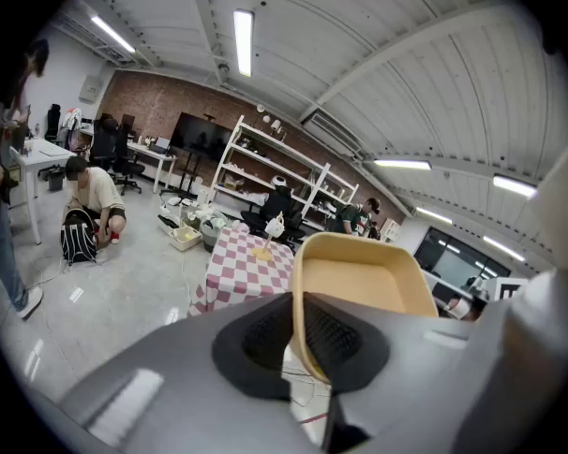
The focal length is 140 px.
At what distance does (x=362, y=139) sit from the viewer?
2.526 m

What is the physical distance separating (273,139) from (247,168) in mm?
941

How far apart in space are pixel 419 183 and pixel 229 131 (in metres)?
4.564

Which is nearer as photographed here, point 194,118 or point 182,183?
point 194,118

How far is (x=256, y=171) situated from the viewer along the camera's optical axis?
10.177 feet

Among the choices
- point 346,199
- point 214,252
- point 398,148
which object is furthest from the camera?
point 346,199

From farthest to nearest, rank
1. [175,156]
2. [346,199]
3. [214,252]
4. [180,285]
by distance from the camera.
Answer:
[346,199]
[175,156]
[180,285]
[214,252]

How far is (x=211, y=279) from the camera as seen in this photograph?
0.596 m

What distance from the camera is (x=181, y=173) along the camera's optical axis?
2734mm

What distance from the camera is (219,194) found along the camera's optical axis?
3.111 meters

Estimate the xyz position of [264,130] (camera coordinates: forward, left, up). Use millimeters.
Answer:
(2766, 448, 2142)

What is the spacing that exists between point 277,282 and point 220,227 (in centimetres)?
100.2

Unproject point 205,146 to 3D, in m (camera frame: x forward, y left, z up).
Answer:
(2.359, 1.543, 1.566)

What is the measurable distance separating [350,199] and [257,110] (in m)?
3.012

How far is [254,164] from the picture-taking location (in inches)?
119.33

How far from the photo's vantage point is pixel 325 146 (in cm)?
314.8

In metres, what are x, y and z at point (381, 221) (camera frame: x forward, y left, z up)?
(4.536, -3.567, 0.207)

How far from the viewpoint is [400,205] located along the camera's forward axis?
405.6 cm

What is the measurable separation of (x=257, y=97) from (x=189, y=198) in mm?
2695

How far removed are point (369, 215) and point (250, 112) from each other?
3241 mm

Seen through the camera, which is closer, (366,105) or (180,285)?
(180,285)

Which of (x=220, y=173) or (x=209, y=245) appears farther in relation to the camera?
(x=220, y=173)

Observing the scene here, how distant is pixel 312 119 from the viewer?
231.5 cm
